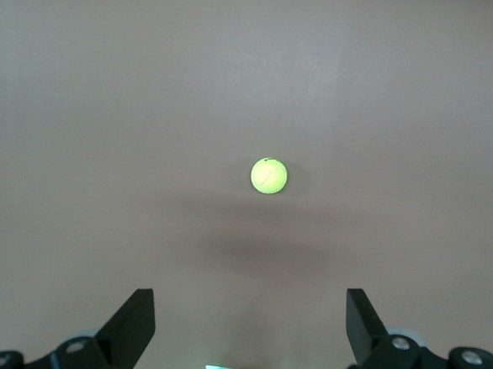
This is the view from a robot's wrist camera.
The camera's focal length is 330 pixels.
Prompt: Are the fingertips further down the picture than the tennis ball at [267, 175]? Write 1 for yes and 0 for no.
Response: 1

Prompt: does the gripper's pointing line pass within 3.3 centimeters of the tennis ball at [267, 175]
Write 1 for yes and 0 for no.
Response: 1

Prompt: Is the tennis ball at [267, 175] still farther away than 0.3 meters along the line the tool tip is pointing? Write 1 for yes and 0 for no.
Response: 1

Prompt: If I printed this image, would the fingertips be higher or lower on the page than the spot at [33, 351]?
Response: higher

